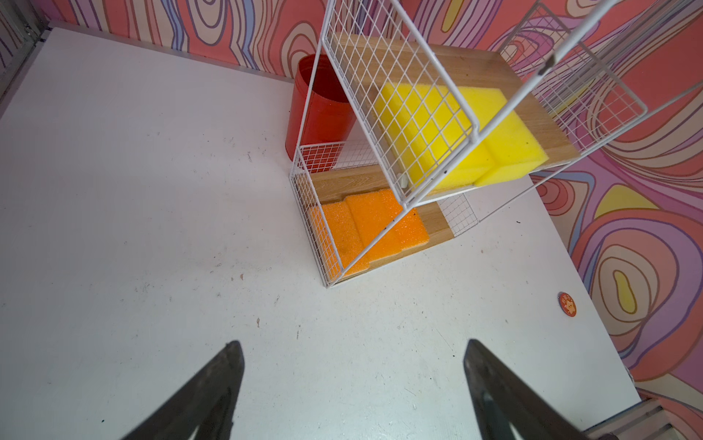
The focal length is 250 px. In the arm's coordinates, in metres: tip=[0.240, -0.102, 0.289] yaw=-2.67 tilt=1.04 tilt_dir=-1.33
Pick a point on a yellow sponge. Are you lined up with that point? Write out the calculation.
Yellow sponge: at (509, 153)
Where the gripper would land if lowered straight down: (272, 368)
Error right in the picture ≈ 0.138 m
Error up in the picture ≈ 0.140 m
Picture right, in the arm's axes = (cos(yaw), sin(yaw)) = (cos(-2.67), sin(-2.67)) = (-0.891, -0.454)
Picture up, in the arm's axes = (-sin(yaw), cos(yaw)) = (0.454, -0.891)
Move = error right · picture right + error up · picture up = 0.138 · (-0.891, -0.454) + 0.140 · (0.454, -0.891) = (-0.059, -0.187) m
New position = tip + move = (0.240, -0.102) + (-0.059, -0.187) = (0.181, -0.289) m
Distance to move = √((-0.059)² + (-0.187)²) = 0.196 m
Lined up (within 0.02 m)? 0.196 ≥ 0.02, so no
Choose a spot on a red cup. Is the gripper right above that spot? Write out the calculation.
Red cup: at (330, 113)
Where the gripper would land if lowered straight down: (272, 368)
Error right in the picture ≈ 0.022 m
Error up in the picture ≈ 0.301 m
Picture right, in the arm's axes = (cos(yaw), sin(yaw)) = (cos(-2.67), sin(-2.67)) = (-0.891, -0.454)
Picture up, in the arm's axes = (-sin(yaw), cos(yaw)) = (0.454, -0.891)
Move = error right · picture right + error up · picture up = 0.022 · (-0.891, -0.454) + 0.301 · (0.454, -0.891) = (0.117, -0.278) m
New position = tip + move = (0.240, -0.102) + (0.117, -0.278) = (0.357, -0.380) m
Distance to move = √(0.117² + (-0.278)²) = 0.302 m
Lined up (within 0.02 m)? 0.302 ≥ 0.02, so no
